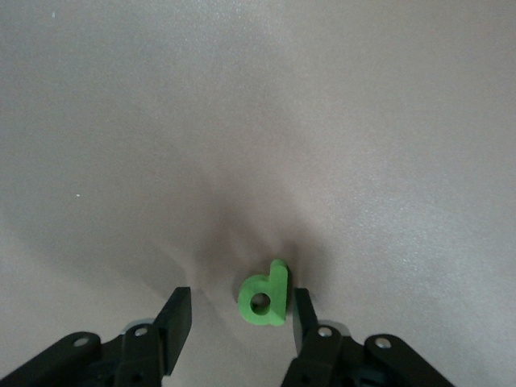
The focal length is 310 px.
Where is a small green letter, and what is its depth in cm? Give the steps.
Location: (262, 286)
Edges: (240, 290), (286, 293)
Size in the image = √((286 − 240)² + (293 − 290)²) = 46 px
Actual size ≈ 2.3 cm
Depth = focal length × actual size ÷ size in the image = 310 × 2.3 ÷ 46 = 15.5 cm
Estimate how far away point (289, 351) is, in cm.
16.6
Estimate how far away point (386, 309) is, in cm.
15.8
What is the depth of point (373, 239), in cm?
15.2
